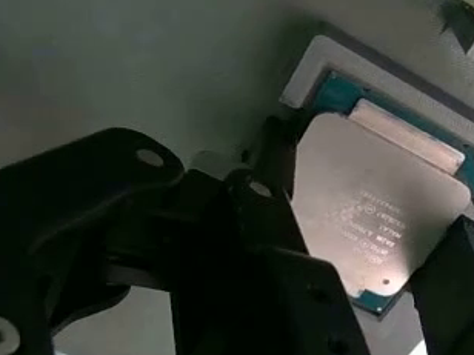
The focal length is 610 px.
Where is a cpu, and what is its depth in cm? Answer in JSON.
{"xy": [367, 222], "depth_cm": 14.6}
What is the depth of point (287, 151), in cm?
13.4
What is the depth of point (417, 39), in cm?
13.9
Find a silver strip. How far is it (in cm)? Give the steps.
Pixel: (407, 143)
Edges: (354, 107), (459, 166)
Size in pixels = √((459 − 354)² + (166 − 107)²) = 120 px
Actual size ≈ 2.9 cm
Distance from the camera = focal length × actual size / size in pixels = 610 × 2.9 / 120 = 14.7 cm
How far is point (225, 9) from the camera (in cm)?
13.8
